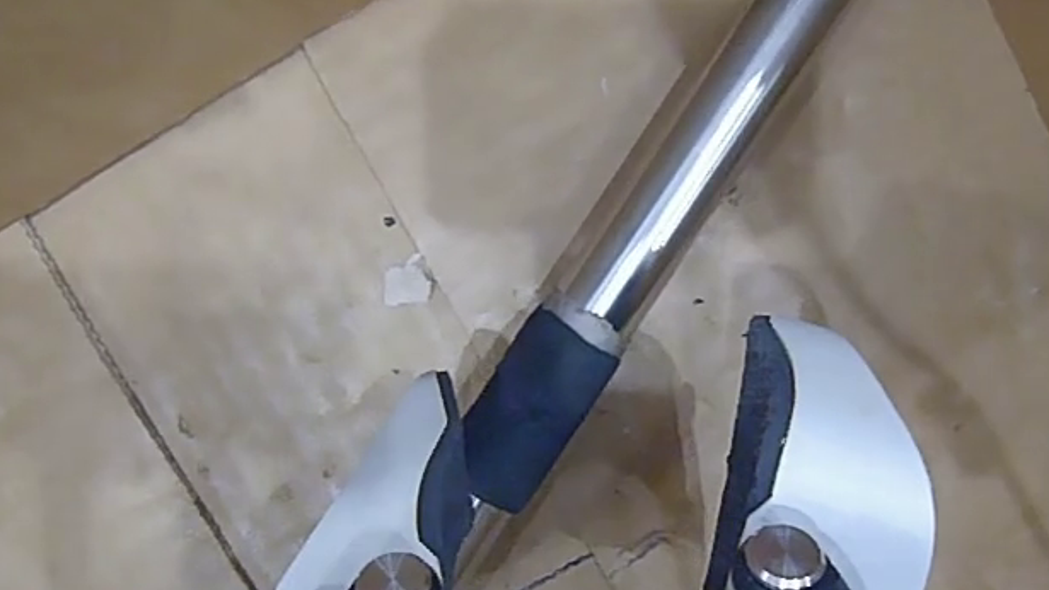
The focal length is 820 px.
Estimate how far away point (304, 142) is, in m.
0.14
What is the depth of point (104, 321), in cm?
14.7
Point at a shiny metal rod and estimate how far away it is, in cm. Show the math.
Position in the image: (654, 207)
Edges: (696, 75), (766, 124)
Span in the image = sqrt((766 - 696)^2 + (124 - 75)^2) = 85 px
Real span: about 1.5 cm
Distance from the camera = focal length * real span / span in the image = 820 * 1.5 / 85 = 14.5 cm
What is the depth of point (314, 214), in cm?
14.7
